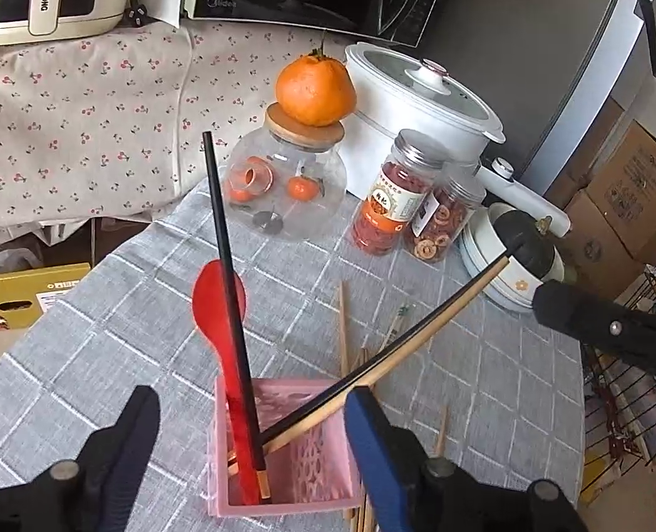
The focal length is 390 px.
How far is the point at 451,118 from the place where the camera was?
403 mm

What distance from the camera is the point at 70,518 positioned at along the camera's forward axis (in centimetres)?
4.9

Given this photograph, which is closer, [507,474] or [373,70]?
[507,474]

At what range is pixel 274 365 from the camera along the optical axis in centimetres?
31.9

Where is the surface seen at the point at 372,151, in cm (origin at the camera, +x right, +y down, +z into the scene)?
(5.8, -14.0, 45.9)

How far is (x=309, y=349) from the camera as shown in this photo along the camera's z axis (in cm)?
34.4

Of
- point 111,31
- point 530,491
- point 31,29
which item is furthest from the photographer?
point 111,31

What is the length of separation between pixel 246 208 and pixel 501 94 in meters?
0.62

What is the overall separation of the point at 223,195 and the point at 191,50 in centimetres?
21.9

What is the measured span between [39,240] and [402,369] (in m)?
0.58

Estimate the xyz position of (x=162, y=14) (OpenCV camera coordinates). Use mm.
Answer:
(-202, -351, 408)

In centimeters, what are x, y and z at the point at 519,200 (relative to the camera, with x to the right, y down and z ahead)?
(29.8, -10.3, 53.7)

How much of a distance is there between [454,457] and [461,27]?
82.5cm

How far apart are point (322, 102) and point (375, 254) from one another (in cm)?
19.6

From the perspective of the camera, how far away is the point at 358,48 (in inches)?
18.62

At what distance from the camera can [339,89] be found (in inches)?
13.14

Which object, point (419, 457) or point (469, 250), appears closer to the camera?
point (419, 457)

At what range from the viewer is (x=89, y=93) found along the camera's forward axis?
393 mm

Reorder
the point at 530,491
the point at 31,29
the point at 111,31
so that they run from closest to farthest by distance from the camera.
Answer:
the point at 530,491 → the point at 31,29 → the point at 111,31

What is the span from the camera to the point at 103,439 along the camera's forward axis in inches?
2.86

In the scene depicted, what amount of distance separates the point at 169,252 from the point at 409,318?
26.2cm

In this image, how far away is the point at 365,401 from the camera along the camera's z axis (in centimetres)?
10.7

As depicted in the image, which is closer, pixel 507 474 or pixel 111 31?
pixel 507 474
